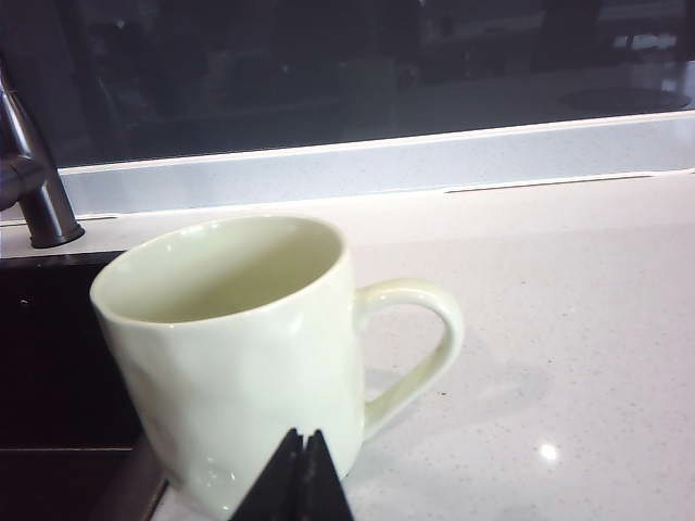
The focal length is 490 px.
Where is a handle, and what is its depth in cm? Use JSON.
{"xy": [418, 292], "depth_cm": 16.8}
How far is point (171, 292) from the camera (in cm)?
19.7
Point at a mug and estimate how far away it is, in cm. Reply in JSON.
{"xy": [232, 319], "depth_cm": 13.8}
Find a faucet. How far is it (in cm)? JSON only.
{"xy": [29, 179], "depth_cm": 44.5}
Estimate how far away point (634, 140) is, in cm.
45.6
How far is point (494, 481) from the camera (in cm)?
18.7
